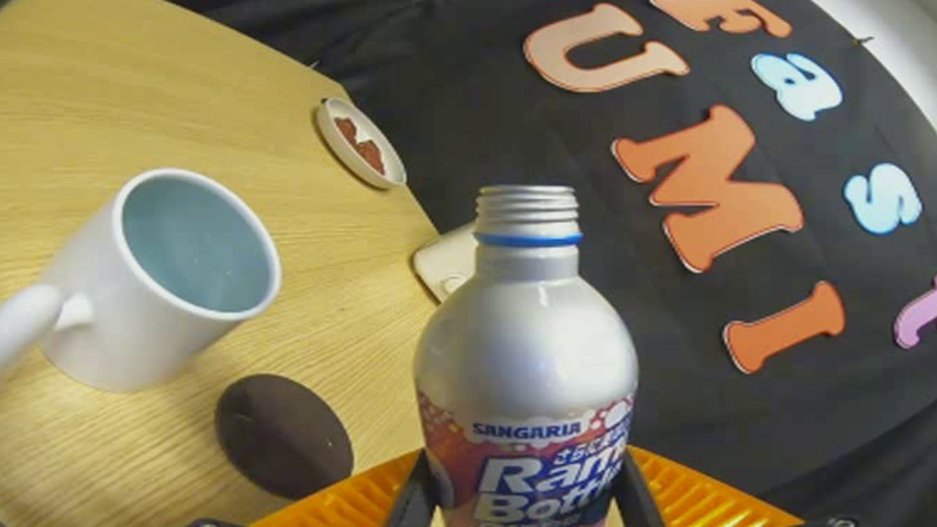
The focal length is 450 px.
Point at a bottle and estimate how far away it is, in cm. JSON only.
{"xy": [523, 356], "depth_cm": 10.9}
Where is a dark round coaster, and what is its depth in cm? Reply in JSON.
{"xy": [280, 429], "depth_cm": 24.6}
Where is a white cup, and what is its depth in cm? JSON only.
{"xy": [193, 251], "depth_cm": 18.9}
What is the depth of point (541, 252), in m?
0.12
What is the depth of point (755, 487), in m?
0.83
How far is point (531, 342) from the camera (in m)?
0.11
